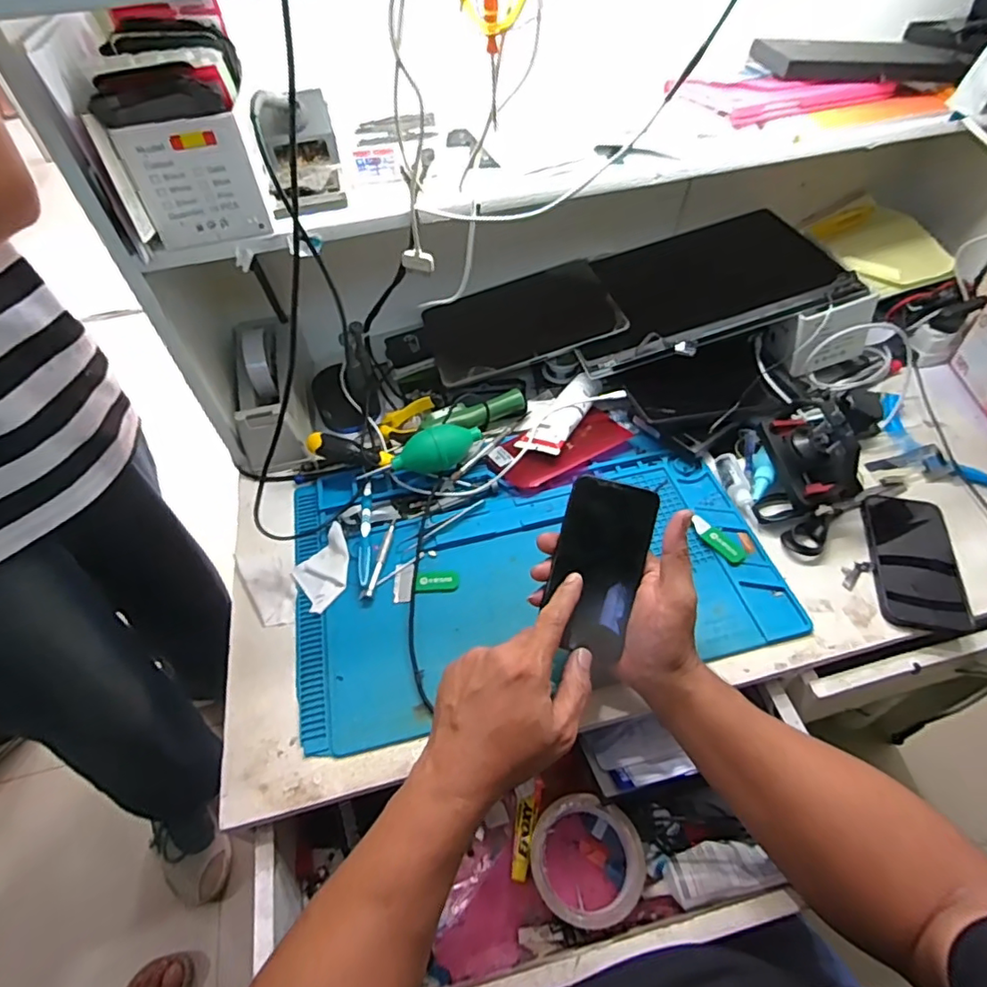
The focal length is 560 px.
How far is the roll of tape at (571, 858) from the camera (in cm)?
49.0
